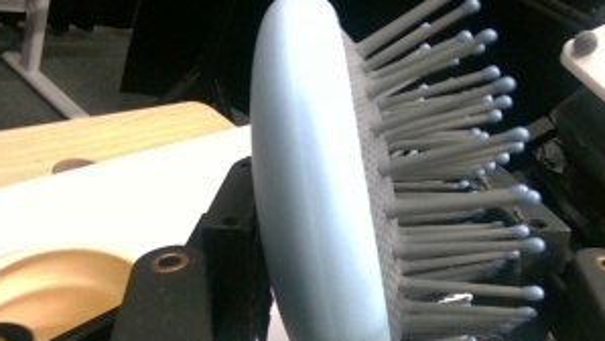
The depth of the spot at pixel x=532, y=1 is 1.04 m.
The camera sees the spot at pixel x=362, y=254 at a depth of 0.06 m.
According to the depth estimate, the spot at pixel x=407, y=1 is 1.21 m from the camera.
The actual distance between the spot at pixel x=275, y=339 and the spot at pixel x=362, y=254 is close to 0.31 m.
